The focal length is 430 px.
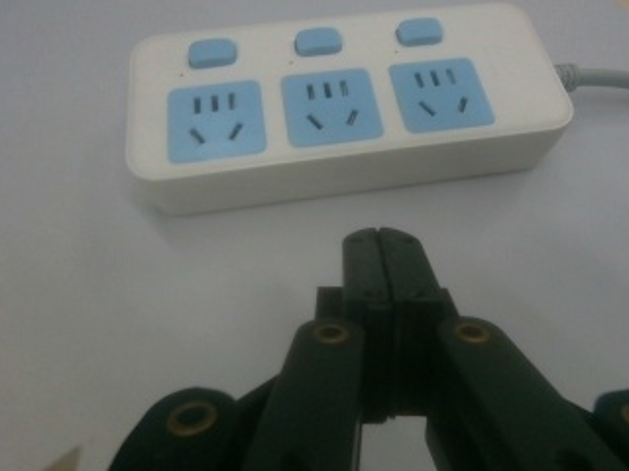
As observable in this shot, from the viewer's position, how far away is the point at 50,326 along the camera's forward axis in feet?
0.52

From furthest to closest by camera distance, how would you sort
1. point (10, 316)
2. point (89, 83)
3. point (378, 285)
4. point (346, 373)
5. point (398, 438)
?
point (89, 83) > point (10, 316) > point (398, 438) > point (378, 285) > point (346, 373)

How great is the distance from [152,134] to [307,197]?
0.06 meters

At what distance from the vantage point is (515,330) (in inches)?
6.07

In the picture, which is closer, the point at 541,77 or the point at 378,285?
the point at 378,285

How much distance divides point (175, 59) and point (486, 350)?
0.521ft

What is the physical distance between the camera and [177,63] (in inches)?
6.68

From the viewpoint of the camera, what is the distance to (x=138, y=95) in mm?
164

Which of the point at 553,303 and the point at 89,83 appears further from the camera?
the point at 89,83

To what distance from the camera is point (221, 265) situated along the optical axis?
167 mm

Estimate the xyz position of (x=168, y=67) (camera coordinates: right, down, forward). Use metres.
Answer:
(-0.057, -0.065, 0.169)

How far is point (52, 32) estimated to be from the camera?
0.22 metres

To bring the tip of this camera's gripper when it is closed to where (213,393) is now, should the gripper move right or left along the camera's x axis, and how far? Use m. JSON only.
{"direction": "left", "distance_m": 0.030}

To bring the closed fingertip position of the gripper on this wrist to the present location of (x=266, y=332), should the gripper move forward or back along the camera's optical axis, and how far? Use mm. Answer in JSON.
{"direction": "forward", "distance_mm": 45}

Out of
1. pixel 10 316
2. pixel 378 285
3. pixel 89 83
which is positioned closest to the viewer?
pixel 378 285

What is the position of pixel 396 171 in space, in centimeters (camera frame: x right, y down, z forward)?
(3.2, -2.5, 16.6)

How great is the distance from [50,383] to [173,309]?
1.84 inches

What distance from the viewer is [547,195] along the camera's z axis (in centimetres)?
17.6

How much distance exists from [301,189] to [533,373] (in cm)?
11.9

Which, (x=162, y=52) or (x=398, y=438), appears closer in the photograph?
(x=398, y=438)

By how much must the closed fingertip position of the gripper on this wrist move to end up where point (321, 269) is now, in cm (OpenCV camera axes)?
(-1.3, 0.7, 5.4)

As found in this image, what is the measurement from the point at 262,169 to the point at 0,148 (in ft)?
0.41

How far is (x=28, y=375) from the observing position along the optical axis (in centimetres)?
15.3

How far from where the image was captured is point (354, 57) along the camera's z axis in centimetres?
17.0

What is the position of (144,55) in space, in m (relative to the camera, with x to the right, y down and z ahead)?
(-0.067, -0.071, 0.172)

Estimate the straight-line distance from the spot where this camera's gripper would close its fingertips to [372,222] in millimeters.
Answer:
63

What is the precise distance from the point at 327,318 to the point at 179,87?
125 mm
